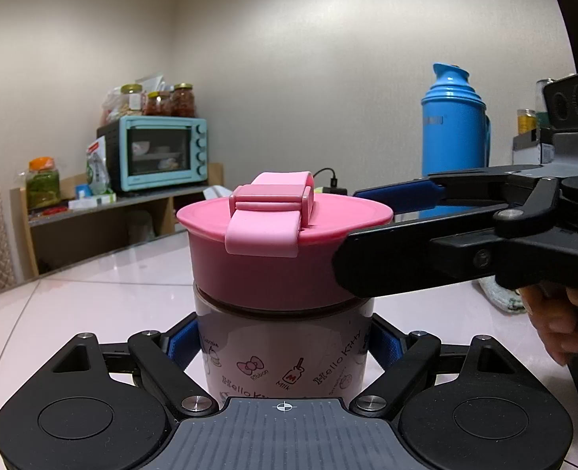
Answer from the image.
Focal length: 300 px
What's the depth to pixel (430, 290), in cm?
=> It's 34.2 cm away.
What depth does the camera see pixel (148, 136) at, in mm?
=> That's 1040 mm.
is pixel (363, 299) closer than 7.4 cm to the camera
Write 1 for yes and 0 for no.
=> 0
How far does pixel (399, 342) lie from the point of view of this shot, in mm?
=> 94 mm from the camera.
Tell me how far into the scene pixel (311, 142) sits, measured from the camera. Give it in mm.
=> Close to 1075 mm.
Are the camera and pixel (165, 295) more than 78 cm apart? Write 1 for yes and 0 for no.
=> 0
